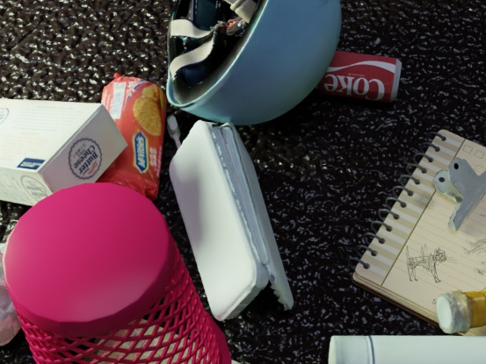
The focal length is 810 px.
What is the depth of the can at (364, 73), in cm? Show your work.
Edges: (325, 73), (399, 83)
Real size ~ 9.0 cm
Apparent size = sqrt((399 - 325)**2 + (83 - 73)**2) = 75 px
Depth = focal length * real size / apparent size = 810 * 9.0 / 75 = 97.2 cm
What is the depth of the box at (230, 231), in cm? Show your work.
Edges: (172, 116), (233, 318)
Real size ~ 22.1 cm
Apparent size = sqrt((233 - 172)**2 + (318 - 116)**2) = 211 px
Depth = focal length * real size / apparent size = 810 * 22.1 / 211 = 84.8 cm
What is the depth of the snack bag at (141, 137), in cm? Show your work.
Edges: (135, 77), (128, 187)
Real size ~ 12.5 cm
Apparent size = sqrt((135 - 128)**2 + (187 - 77)**2) = 110 px
Depth = focal length * real size / apparent size = 810 * 12.5 / 110 = 92.0 cm
